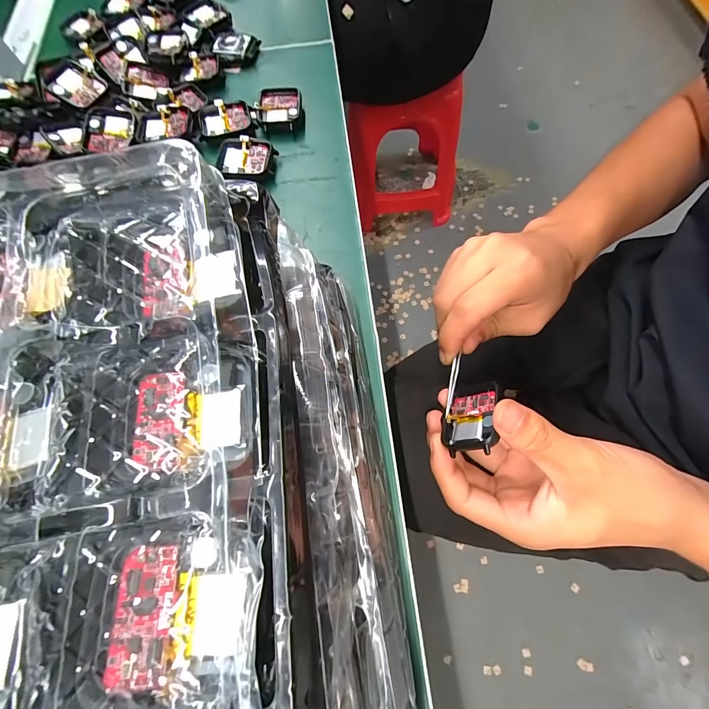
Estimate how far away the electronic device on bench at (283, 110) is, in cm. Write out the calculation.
Endpoints: (256, 111), (304, 111)
Real size ≈ 4.2 cm
Size in pixels = 304 − 256 = 48 px
Focal length ≈ 330 px
Distance from the camera = focal length × real size / size in pixels = 330 × 4.2 / 48 = 28.9 cm
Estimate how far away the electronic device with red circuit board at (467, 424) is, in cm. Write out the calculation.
Endpoints: (487, 383), (487, 454)
Real size ≈ 4.3 cm
Size in pixels = 454 − 383 = 71 px
Distance from the camera = focal length × real size / size in pixels = 330 × 4.3 / 71 = 20.0 cm
